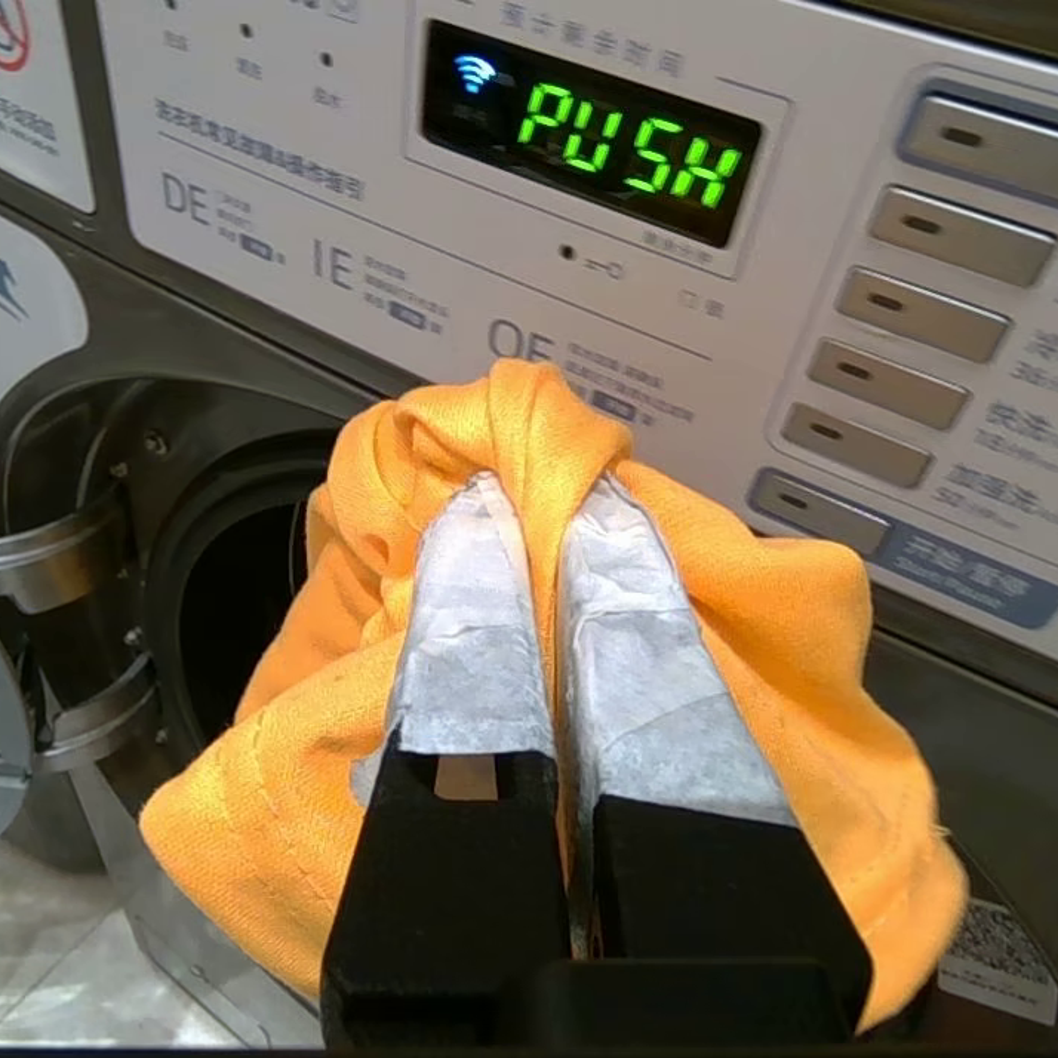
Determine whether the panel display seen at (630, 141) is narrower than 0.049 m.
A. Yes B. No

A. Yes

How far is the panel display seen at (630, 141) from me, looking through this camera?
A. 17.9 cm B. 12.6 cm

A. 17.9 cm

